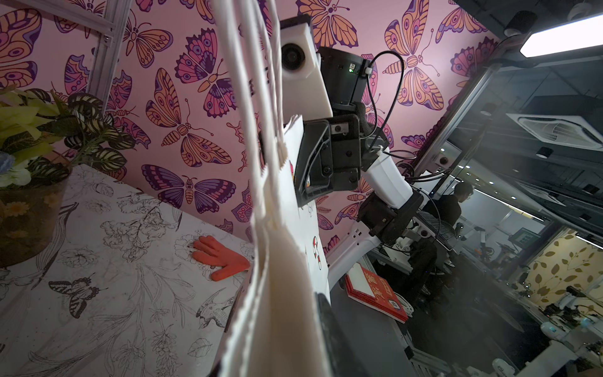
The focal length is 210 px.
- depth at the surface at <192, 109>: 656 mm.
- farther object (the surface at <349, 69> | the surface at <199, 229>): The surface at <199, 229>.
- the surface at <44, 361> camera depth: 311 mm.
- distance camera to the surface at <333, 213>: 799 mm.
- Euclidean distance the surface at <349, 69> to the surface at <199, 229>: 639 mm.
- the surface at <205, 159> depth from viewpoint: 706 mm.
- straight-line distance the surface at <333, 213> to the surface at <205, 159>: 491 mm.
